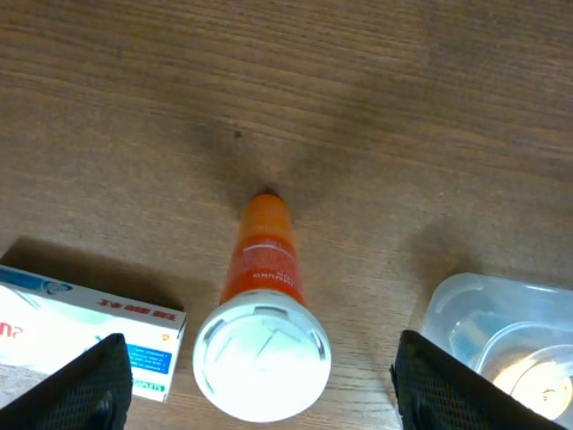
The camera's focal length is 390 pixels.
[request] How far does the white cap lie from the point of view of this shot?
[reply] 95 mm
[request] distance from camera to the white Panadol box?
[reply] 215 mm
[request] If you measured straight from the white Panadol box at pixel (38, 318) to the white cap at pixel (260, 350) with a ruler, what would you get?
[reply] 176 mm
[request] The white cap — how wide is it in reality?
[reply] 34 mm
